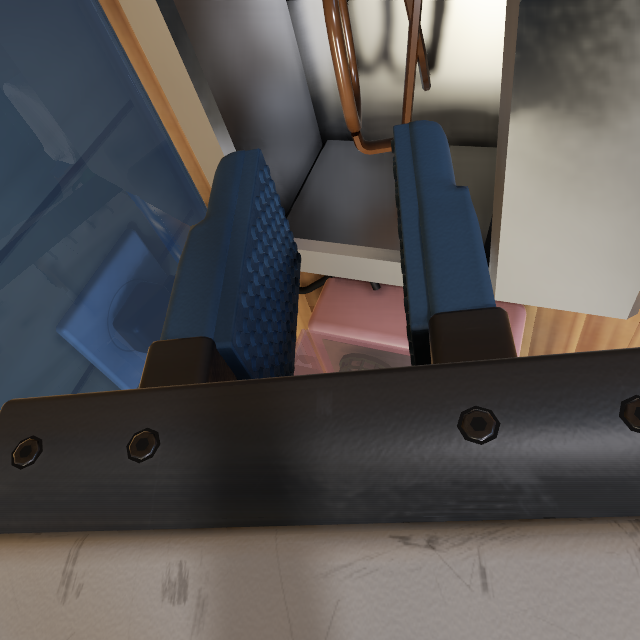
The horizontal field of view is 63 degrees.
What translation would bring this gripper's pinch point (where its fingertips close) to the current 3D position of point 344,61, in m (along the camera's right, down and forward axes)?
(0.002, -0.050, 0.033)

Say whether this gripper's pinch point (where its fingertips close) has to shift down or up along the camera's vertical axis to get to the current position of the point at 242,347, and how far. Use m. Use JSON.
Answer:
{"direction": "down", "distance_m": 0.034}

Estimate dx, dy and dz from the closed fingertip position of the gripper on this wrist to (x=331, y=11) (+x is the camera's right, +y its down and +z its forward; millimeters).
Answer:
(-2, -60, 24)

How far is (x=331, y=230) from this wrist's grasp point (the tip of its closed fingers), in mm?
75

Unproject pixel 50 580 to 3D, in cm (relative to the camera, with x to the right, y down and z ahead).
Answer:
(-3.1, 3.0, 6.1)

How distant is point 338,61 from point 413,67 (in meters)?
0.025

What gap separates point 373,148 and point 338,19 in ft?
0.162

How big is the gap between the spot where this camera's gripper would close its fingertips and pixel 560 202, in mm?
63

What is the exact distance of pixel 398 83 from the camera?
204 millimetres

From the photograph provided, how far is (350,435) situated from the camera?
0.065 meters

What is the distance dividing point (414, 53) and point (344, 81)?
23 millimetres

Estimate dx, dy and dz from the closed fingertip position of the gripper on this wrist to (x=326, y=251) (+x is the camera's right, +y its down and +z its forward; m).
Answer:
(-0.003, 0.003, 0.072)

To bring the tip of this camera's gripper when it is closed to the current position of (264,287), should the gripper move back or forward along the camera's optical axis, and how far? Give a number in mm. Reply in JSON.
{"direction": "back", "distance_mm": 23}

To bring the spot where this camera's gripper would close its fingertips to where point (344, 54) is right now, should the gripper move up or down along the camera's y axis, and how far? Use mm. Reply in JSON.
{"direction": "up", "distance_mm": 52}

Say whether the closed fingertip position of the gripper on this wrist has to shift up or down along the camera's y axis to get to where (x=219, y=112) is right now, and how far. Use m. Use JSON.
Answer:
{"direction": "up", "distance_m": 0.036}

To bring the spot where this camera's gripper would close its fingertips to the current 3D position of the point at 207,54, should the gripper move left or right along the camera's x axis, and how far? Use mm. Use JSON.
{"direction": "left", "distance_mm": 38}

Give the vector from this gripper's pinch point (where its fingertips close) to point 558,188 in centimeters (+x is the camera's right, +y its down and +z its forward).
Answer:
(5.9, -0.6, 1.3)

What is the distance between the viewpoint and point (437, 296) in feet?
0.267

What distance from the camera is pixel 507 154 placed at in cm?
13.8

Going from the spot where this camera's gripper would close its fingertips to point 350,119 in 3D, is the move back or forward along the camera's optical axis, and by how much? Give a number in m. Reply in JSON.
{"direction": "forward", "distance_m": 0.050}
